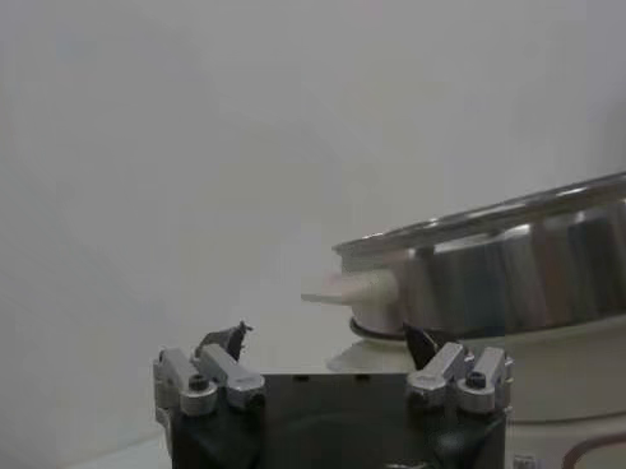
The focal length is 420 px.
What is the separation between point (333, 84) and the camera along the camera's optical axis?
72.9 centimetres

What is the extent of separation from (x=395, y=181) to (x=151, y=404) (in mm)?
553

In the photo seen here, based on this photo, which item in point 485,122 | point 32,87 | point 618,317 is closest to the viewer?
point 618,317

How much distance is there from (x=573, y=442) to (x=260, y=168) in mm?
561

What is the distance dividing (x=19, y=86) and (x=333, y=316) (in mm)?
603

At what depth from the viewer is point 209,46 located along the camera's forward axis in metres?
0.68

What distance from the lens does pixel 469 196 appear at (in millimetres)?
794

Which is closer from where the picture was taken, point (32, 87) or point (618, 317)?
point (618, 317)

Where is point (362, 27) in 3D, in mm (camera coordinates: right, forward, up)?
(87, 743, 366)

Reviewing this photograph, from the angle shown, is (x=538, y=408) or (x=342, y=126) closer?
(x=538, y=408)

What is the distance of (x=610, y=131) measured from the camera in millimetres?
885

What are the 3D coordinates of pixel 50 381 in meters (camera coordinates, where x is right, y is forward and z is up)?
(-0.397, 0.617, -0.222)

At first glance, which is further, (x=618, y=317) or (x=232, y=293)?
(x=232, y=293)

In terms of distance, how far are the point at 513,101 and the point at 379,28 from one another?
0.991ft

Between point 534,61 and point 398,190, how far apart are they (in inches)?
15.72

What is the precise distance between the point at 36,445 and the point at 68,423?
52mm

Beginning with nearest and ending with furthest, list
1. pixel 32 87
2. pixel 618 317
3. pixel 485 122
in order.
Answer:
pixel 618 317 → pixel 32 87 → pixel 485 122

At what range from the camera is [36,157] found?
0.61m

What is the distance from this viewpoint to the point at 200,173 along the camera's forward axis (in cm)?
67.2

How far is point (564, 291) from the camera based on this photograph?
9.19 inches

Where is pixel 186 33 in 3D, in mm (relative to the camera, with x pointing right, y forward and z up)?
(-203, 666, 321)

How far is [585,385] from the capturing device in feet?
0.79

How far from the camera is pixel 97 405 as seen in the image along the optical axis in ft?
2.08
